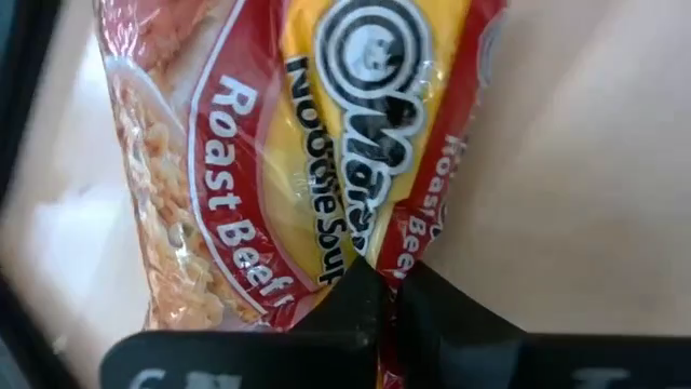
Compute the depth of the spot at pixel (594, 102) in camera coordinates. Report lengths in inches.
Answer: 3.5 inches.
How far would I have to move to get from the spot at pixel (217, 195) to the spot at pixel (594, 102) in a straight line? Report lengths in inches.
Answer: 4.0 inches.
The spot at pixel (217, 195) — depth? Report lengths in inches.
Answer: 3.7 inches.
